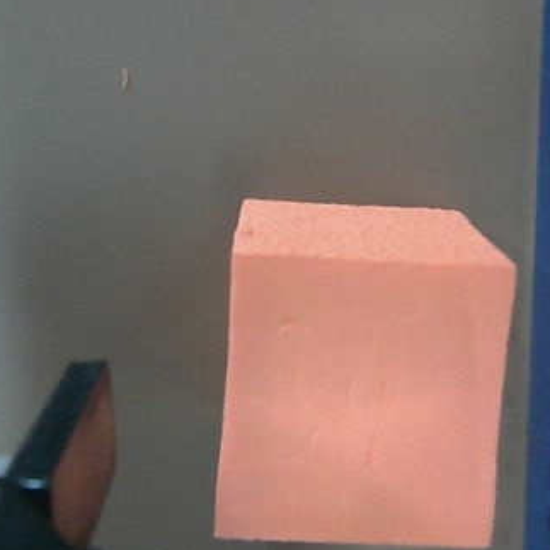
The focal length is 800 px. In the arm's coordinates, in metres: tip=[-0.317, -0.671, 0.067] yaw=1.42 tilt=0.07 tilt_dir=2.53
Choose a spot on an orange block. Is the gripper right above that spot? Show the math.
Orange block: at (370, 314)
Spot straight below the gripper: (347, 373)
Error right in the picture ≈ 0.005 m
Error up in the picture ≈ 0.013 m
Picture right, in the arm's axes = (cos(yaw), sin(yaw)) = (cos(1.42), sin(1.42)) = (0.150, 0.989)
Picture up, in the arm's axes = (-sin(yaw), cos(yaw)) = (-0.989, 0.150)
Move = error right * picture right + error up * picture up = 0.005 * (0.150, 0.989) + 0.013 * (-0.989, 0.150) = (-0.012, 0.007) m
New position = tip + move = (-0.317, -0.671) + (-0.012, 0.007) = (-0.329, -0.664) m
Distance to move = sqrt((-0.012)^2 + 0.007^2) = 0.014 m
Lined up (within 0.02 m)? 0.014 < 0.02, so yes
